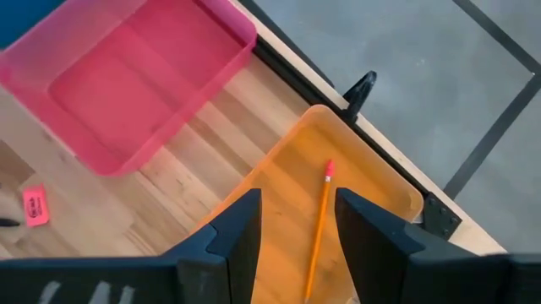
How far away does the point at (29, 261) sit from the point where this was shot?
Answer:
Approx. 3.5 centimeters
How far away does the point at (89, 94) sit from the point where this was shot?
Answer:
Approx. 37.1 centimeters
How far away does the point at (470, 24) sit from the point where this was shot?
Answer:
Approx. 143.7 centimeters
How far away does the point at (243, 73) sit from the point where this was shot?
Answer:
Approx. 39.8 centimeters
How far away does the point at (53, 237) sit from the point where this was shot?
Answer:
Approx. 34.6 centimeters
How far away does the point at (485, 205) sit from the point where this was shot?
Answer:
Approx. 131.5 centimeters
